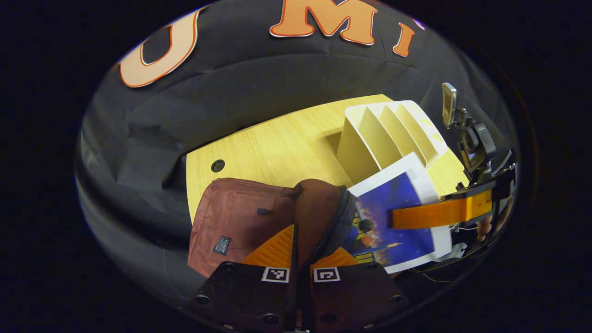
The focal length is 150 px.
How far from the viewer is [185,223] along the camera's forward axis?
0.409m

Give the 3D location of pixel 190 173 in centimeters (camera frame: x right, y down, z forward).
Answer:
(-39.8, 1.6, 46.1)

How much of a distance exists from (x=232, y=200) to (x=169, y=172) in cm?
36.5

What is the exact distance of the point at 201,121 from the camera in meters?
0.399

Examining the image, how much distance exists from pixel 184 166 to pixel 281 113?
1.563ft

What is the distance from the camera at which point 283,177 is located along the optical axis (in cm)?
44.2

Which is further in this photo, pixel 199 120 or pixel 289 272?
pixel 199 120

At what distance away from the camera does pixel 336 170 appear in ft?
1.471

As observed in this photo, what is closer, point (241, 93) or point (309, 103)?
point (241, 93)

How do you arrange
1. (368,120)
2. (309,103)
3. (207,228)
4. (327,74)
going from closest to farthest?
1. (207,228)
2. (368,120)
3. (327,74)
4. (309,103)

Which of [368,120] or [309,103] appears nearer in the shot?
[368,120]

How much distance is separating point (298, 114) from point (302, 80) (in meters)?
0.195

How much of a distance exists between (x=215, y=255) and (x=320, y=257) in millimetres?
290

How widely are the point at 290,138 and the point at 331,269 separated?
501 millimetres

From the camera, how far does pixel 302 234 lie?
121 millimetres

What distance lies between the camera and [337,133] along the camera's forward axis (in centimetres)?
53.6

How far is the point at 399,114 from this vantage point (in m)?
0.351

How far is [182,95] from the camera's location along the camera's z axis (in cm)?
27.3

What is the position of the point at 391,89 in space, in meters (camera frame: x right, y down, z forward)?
(0.560, -0.525, 0.603)

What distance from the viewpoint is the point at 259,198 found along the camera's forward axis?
32.5 centimetres

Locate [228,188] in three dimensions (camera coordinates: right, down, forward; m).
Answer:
(-0.160, 0.050, 0.323)

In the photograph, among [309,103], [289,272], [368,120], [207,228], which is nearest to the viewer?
[289,272]

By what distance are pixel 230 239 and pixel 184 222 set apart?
308 millimetres
